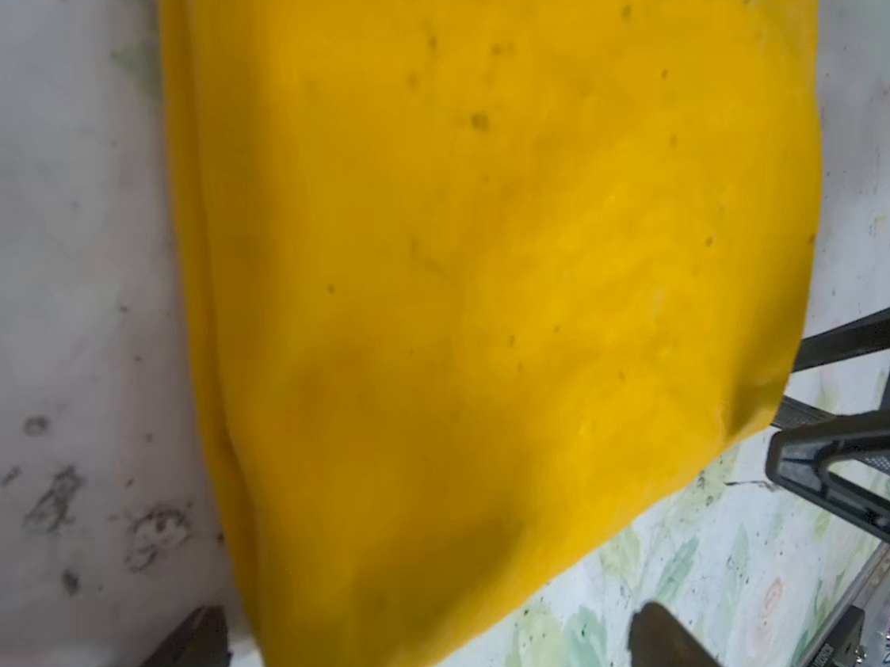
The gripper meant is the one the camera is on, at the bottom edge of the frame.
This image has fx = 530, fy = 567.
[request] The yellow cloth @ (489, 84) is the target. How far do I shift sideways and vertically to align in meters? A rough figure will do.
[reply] 0.01 right, then 0.08 up
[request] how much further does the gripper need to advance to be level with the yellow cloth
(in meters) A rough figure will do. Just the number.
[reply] 0.04
